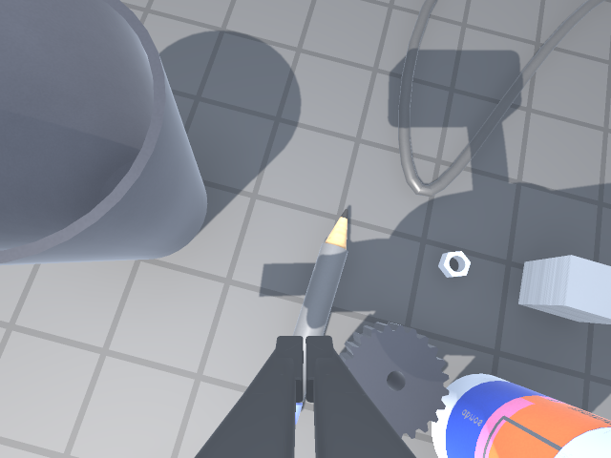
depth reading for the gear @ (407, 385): 5.9 inches
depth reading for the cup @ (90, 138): 6.0 inches
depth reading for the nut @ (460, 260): 7.0 inches
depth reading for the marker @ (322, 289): 6.3 inches
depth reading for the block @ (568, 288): 5.9 inches
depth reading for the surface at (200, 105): 7.6 inches
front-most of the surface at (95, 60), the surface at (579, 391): the surface at (95, 60)
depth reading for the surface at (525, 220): 7.4 inches
